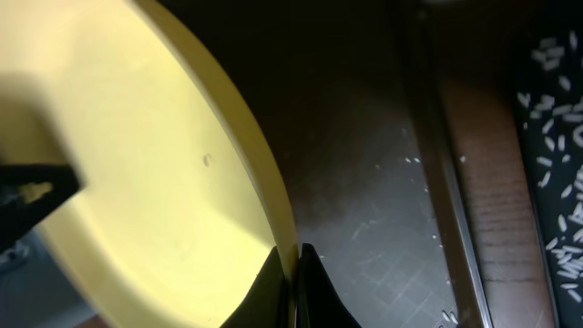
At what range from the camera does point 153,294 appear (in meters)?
0.178

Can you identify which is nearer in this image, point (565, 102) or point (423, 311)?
point (565, 102)

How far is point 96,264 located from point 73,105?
0.342 feet

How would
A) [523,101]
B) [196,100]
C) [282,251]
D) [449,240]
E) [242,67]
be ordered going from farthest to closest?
[242,67]
[449,240]
[523,101]
[196,100]
[282,251]

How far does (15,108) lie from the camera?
0.158 meters

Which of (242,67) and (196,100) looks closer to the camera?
(196,100)

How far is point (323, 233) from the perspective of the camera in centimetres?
19.4

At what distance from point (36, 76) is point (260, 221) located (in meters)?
0.135

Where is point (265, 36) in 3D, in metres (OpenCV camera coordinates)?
(-0.015, -0.081, 0.191)

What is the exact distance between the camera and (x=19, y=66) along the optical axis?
0.146 metres

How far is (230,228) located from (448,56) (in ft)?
0.443

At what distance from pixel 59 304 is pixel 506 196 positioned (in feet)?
1.161

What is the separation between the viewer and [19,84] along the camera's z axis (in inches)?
5.96

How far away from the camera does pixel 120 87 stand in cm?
12.8

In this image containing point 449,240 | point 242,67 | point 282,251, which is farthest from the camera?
point 242,67

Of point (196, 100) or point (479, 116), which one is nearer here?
point (196, 100)

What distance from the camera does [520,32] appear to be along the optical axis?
0.132 metres

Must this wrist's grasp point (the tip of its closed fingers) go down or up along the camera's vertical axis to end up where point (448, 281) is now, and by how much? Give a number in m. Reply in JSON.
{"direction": "down", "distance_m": 0.031}

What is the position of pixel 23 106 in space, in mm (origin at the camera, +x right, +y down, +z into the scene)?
(-142, -30, 157)

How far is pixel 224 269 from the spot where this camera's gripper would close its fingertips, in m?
0.059

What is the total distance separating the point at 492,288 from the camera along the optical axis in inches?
6.05

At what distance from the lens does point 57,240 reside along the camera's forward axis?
18.7 cm

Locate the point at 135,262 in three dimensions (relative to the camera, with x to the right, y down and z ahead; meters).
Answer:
(-0.093, 0.061, 0.178)

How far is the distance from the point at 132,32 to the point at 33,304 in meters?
0.270

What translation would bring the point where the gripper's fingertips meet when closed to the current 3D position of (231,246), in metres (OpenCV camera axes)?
(-0.026, 0.004, 0.041)

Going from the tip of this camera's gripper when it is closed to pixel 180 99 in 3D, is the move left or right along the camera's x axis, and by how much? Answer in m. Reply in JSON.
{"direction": "left", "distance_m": 0.043}

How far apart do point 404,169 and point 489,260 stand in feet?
0.206
